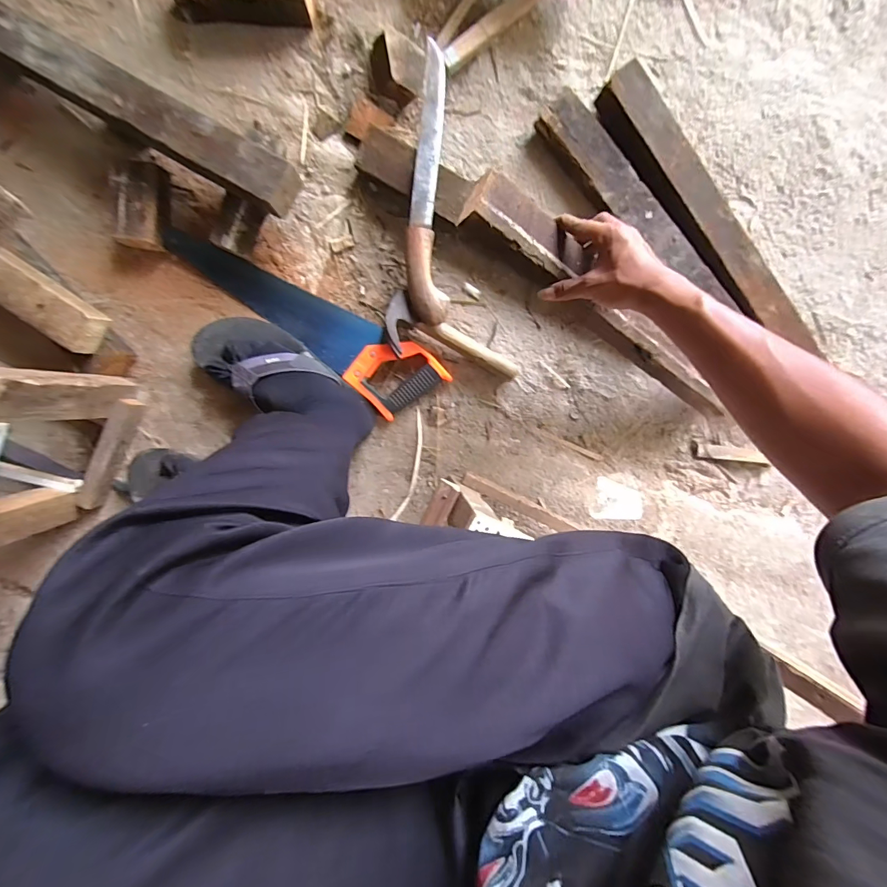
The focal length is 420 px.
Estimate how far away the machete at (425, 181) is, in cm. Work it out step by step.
Edge pixels: (427, 38), (432, 325)
Real span: about 40.3 cm
Span in the image = sqrt((432 - 427)^2 + (325 - 38)^2) = 287 px
Depth = focal length * real span / span in the image = 420 * 40.3 / 287 = 59.0 cm
